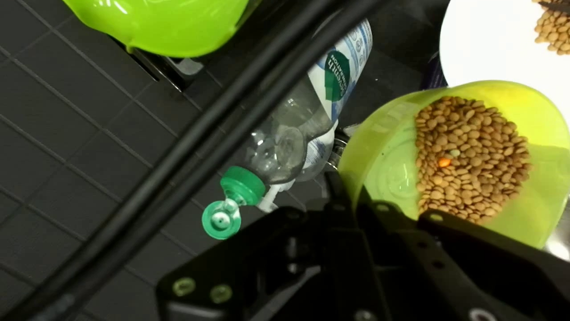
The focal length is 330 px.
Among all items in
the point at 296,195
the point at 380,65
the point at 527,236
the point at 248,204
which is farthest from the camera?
the point at 296,195

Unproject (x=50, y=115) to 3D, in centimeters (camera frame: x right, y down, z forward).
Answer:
(-23.7, -4.5, 33.0)

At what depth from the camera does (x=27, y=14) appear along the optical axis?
0.329 metres

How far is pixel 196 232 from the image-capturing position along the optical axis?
15.95 inches

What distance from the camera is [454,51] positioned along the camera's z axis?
23.8 cm

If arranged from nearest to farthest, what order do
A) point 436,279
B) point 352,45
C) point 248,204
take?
point 436,279, point 248,204, point 352,45

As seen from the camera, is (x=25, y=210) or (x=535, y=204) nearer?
(x=535, y=204)

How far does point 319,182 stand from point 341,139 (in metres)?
0.089

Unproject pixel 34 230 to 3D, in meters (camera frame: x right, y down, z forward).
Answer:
(-0.239, 0.066, 0.311)

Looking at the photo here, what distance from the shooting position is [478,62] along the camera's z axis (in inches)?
10.03

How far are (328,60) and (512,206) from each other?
0.561ft

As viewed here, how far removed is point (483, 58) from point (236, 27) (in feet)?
0.674

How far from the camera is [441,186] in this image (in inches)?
8.12

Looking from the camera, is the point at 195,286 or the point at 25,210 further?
the point at 25,210

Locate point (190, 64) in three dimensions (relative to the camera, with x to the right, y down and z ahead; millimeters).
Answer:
(-104, -105, 357)

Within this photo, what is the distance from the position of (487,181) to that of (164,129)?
1.109ft

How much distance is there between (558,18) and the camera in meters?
0.246

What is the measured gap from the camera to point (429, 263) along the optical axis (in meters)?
0.089

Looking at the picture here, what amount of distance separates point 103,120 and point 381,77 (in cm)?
32.1

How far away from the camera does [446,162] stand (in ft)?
0.662

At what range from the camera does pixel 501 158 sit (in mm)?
194

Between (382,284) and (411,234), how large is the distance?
0.071 feet
